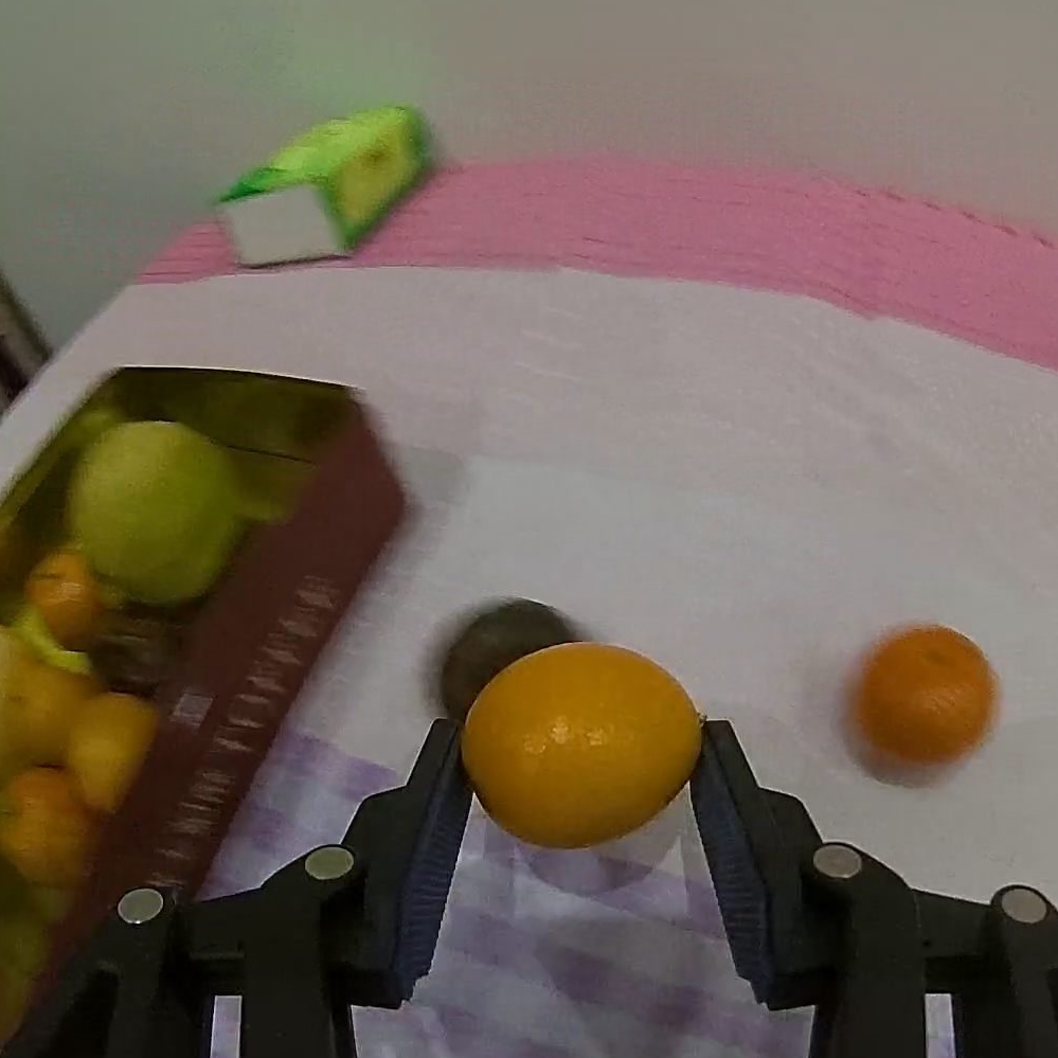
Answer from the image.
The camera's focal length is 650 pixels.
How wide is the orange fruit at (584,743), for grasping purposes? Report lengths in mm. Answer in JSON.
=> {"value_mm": 37}
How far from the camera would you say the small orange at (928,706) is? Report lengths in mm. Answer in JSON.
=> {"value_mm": 136}
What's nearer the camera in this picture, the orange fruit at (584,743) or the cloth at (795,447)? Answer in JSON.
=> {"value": "orange fruit"}
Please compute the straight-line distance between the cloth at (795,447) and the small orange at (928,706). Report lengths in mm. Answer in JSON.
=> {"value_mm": 113}
